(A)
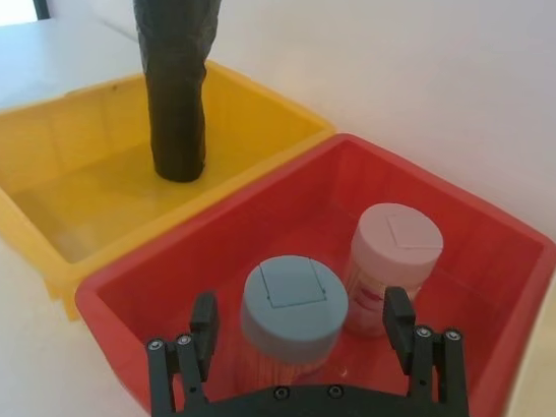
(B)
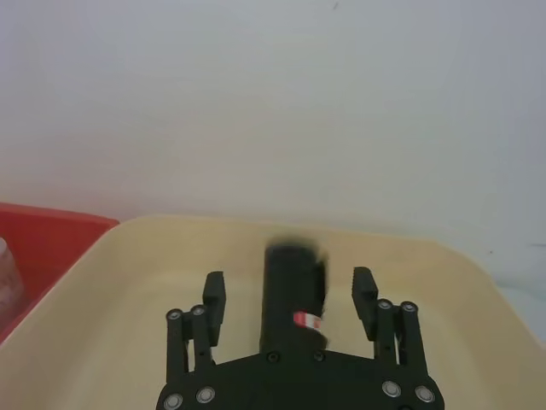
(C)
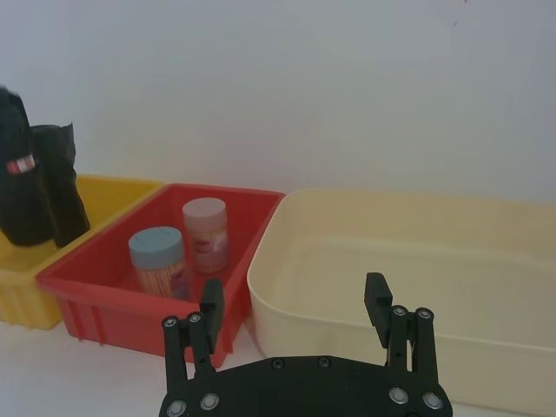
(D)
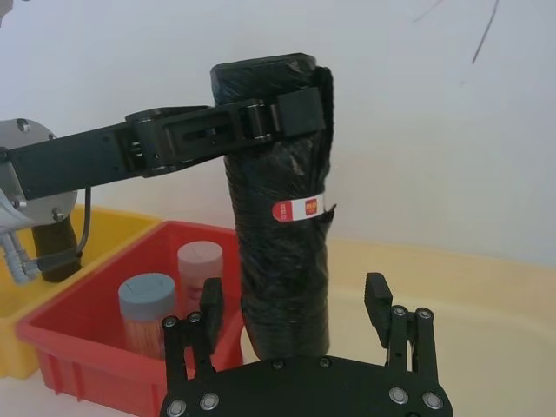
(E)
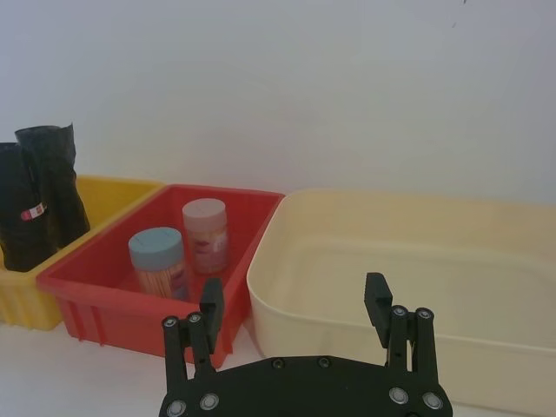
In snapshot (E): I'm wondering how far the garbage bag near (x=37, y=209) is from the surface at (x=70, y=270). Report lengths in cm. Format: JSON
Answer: {"result_cm": 9.7}
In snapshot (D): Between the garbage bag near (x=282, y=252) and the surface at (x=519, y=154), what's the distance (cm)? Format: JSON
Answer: {"result_cm": 40.1}
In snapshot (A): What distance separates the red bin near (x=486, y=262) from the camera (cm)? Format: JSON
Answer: {"result_cm": 29.0}
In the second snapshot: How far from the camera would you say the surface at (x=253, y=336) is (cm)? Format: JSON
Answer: {"result_cm": 32.2}
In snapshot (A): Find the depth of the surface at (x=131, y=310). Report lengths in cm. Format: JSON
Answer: {"result_cm": 22.0}
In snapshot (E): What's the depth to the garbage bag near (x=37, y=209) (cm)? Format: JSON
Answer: {"result_cm": 37.1}
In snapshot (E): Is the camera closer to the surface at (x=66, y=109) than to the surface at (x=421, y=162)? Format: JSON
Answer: {"result": false}
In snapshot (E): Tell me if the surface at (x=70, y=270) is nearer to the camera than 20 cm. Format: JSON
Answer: {"result": false}
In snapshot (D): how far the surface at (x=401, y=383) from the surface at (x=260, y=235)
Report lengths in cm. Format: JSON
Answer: {"result_cm": 9.5}
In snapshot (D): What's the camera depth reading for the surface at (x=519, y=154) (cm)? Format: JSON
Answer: {"result_cm": 42.7}
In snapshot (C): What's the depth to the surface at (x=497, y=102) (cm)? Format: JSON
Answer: {"result_cm": 43.4}
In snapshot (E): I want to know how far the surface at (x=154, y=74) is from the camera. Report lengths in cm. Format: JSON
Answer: {"result_cm": 51.3}
